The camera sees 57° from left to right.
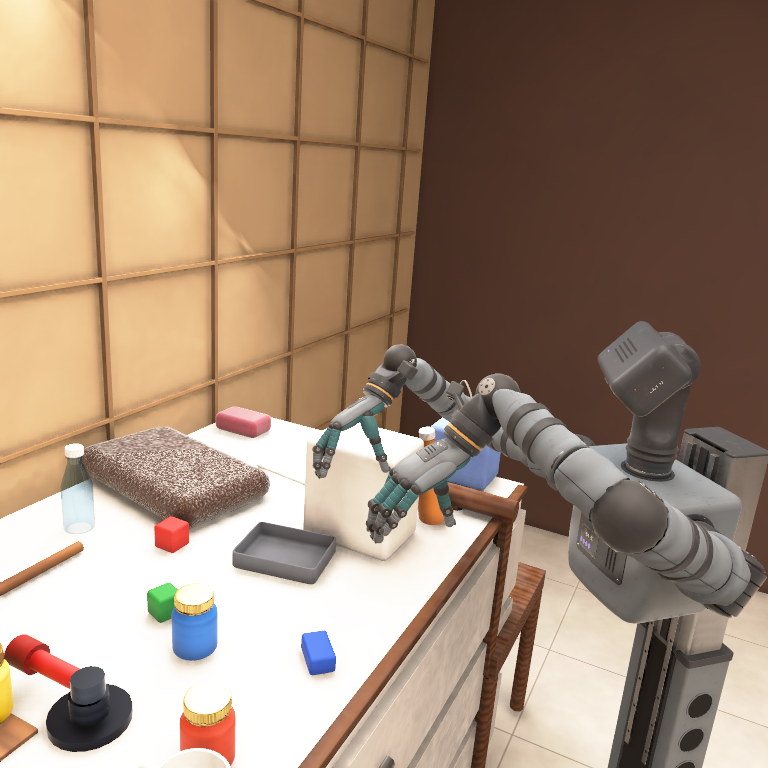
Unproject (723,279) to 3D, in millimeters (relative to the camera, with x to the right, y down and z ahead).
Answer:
(1313, -404, 2744)

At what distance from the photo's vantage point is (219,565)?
1358 millimetres

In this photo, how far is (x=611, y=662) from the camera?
2479mm

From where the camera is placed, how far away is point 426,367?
4.475ft

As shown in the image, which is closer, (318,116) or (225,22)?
(225,22)

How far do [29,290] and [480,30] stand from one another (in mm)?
2226

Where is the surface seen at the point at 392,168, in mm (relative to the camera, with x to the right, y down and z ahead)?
(35, -875, 2882)

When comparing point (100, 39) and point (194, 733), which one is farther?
point (100, 39)

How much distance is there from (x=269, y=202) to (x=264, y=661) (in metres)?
1.473

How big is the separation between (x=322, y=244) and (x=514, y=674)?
61.13 inches

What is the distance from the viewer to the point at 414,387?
1.368m

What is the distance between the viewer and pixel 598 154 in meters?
2.836

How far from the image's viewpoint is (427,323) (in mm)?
3355

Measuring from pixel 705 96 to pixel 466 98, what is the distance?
3.074ft

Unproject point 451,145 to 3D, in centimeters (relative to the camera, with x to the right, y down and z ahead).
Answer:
(29.4, -103.9, 309.4)

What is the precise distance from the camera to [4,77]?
53.49 inches

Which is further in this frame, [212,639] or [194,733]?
[212,639]

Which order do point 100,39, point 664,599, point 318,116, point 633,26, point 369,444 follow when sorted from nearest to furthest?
point 664,599, point 369,444, point 100,39, point 318,116, point 633,26

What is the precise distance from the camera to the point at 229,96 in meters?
1.932

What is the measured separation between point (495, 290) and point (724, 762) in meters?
1.938

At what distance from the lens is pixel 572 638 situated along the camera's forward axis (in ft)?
8.498

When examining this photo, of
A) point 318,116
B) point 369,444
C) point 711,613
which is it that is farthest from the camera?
point 318,116

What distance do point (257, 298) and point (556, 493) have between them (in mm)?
1763
